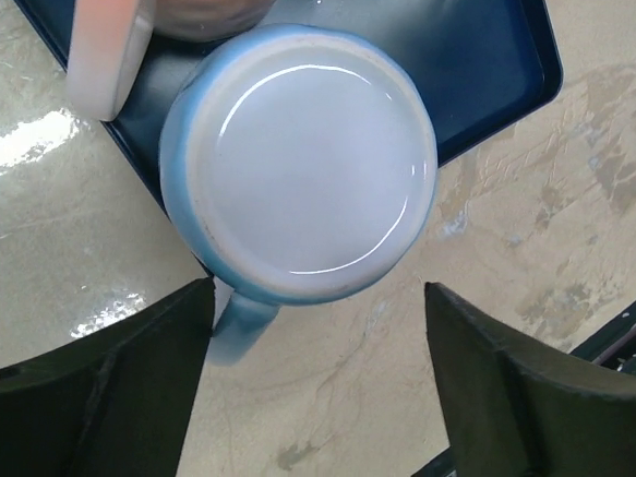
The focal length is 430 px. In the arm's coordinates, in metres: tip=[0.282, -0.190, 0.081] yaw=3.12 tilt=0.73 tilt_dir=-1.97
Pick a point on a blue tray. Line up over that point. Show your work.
Blue tray: at (459, 18)
Where the gripper would land: (318, 288)
Offset right in the image ≈ 0.094 m
Offset up in the image ≈ 0.115 m
Image right, in the arm's axes = (cos(yaw), sin(yaw)) = (cos(3.12), sin(3.12)) = (-1.000, 0.022)
Image up, in the arm's axes = (-sin(yaw), cos(yaw)) = (-0.022, -1.000)
Move = offset right × image right + offset up × image up = 0.094 × (-1.000, 0.022) + 0.115 × (-0.022, -1.000) = (-0.097, -0.113) m
New position = tip + move = (0.282, -0.190) + (-0.097, -0.113) = (0.185, -0.303) m
Length of the move = √((-0.097)² + (-0.113)²) = 0.149 m
Lined up already (within 0.02 m)? 0.149 ≥ 0.02, so no
